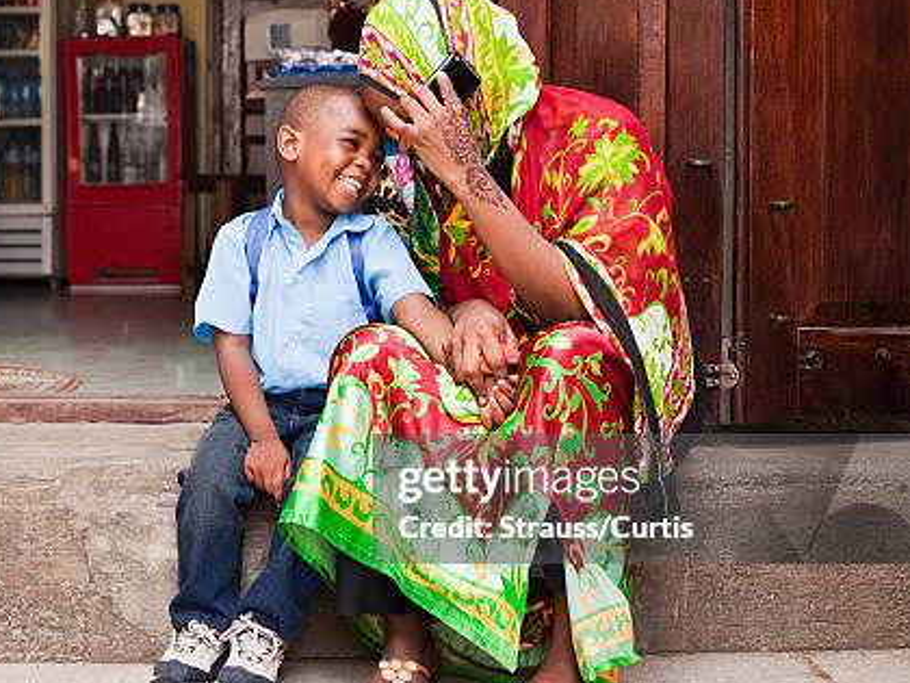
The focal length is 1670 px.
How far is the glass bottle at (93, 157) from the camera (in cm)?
978.9
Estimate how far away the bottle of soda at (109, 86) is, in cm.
966.4
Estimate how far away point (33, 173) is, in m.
10.02
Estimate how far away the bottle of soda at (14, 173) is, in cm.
999.2
